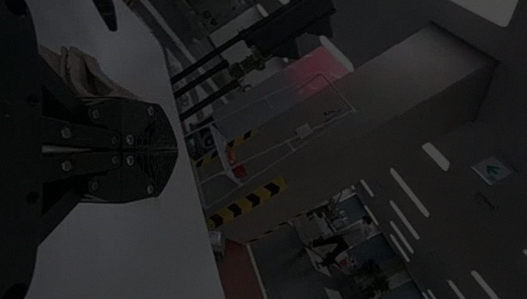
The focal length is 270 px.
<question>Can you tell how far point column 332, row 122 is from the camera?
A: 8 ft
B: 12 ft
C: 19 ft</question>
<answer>A</answer>
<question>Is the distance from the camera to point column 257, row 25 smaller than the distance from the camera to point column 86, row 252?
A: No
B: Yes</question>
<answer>A</answer>
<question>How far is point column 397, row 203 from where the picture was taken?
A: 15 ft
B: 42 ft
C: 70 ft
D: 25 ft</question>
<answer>D</answer>
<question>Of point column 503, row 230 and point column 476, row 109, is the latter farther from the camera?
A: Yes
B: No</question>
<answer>B</answer>
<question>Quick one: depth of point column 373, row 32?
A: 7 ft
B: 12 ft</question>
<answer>B</answer>
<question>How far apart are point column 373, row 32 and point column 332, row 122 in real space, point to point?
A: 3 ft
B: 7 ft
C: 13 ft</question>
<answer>B</answer>
